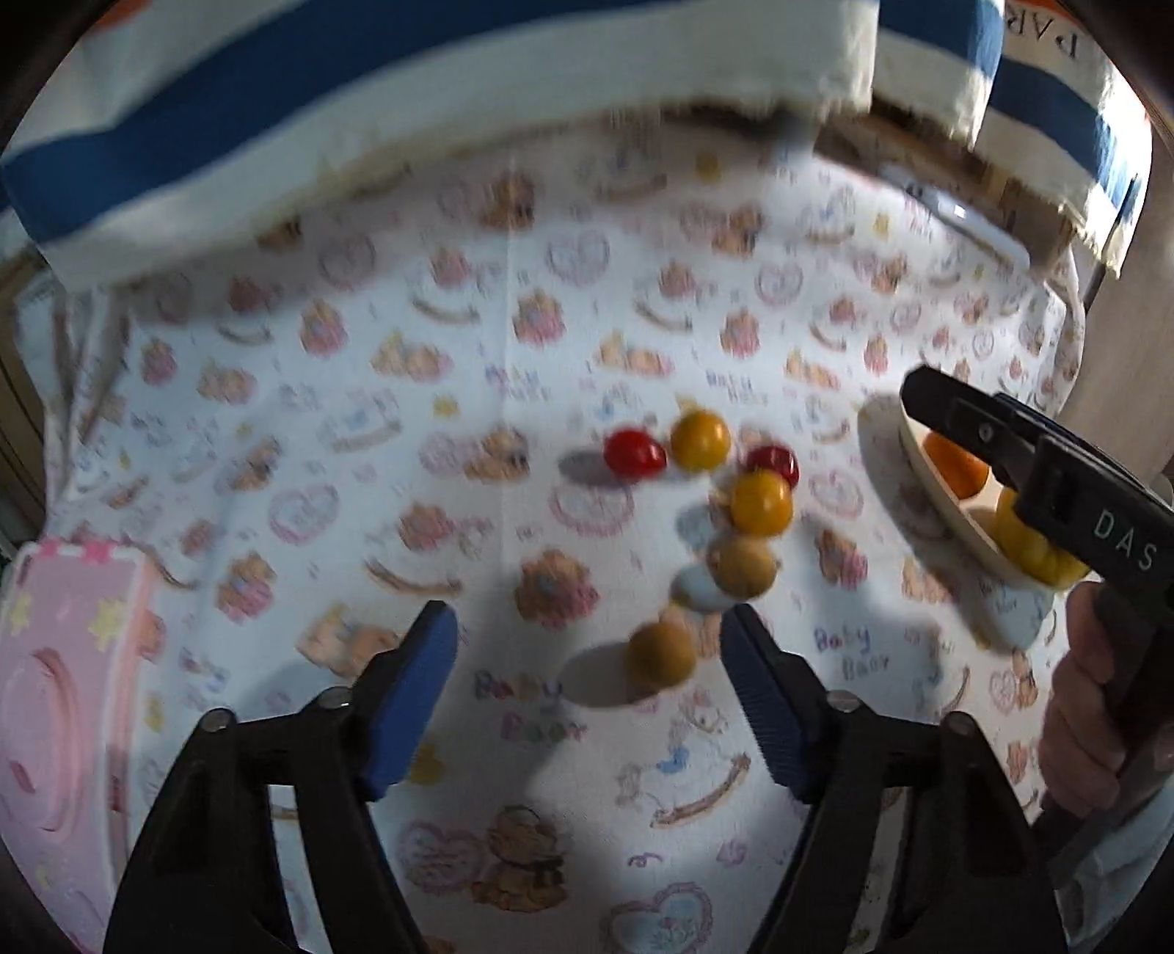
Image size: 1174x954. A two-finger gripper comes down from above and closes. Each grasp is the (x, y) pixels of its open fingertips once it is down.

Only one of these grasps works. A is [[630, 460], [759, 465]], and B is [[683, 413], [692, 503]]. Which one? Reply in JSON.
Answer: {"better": "B", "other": "blocked"}

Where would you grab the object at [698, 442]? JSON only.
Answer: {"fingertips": [[641, 432], [747, 454]]}

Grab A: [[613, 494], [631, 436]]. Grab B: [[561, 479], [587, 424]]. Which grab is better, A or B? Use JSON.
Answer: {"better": "A", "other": "misses"}

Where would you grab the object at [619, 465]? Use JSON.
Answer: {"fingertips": [[614, 520], [646, 421]]}

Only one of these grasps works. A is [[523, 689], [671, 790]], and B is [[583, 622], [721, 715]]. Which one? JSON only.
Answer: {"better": "B", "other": "misses"}

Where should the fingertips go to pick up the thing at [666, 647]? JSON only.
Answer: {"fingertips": [[601, 627], [707, 704]]}

